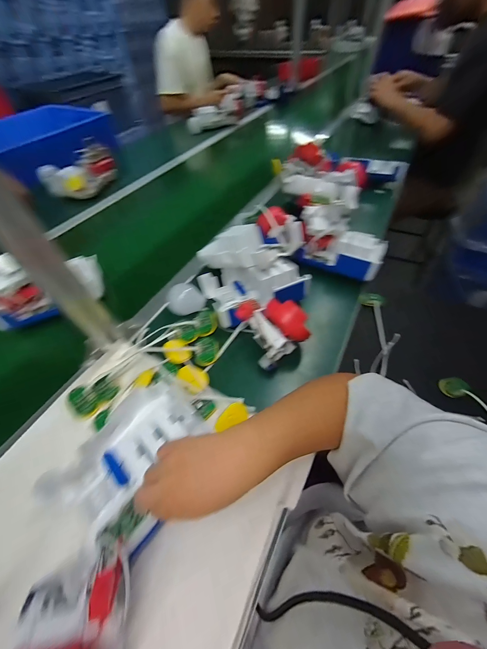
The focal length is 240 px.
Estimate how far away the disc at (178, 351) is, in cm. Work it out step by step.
Endpoints: (162, 351), (191, 351)
True size ≈ 5.0 cm
Size in the image = 191 − 162 = 29 px
Depth = focal length × true size / size in the image = 240 × 5.0 / 29 = 41.4 cm
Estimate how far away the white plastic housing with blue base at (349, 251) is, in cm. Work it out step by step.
Endpoints: (298, 250), (378, 272)
True size ≈ 18.3 cm
Size in the image = √((378 − 298)² + (272 − 250)²) = 83 px
Depth = focal length × true size / size in the image = 240 × 18.3 / 83 = 52.9 cm
